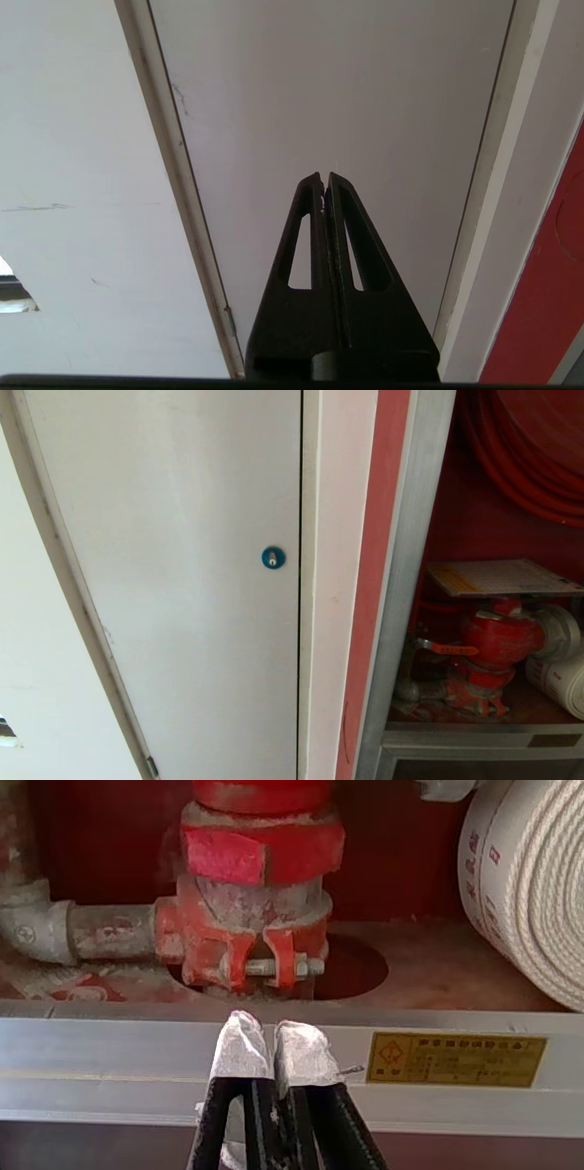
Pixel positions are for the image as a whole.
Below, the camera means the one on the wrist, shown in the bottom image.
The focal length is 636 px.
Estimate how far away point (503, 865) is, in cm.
32.6
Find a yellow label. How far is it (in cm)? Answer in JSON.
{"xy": [455, 1059], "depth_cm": 34.6}
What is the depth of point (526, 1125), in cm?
36.8
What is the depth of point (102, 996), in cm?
40.2
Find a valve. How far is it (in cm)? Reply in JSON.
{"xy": [258, 855], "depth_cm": 33.1}
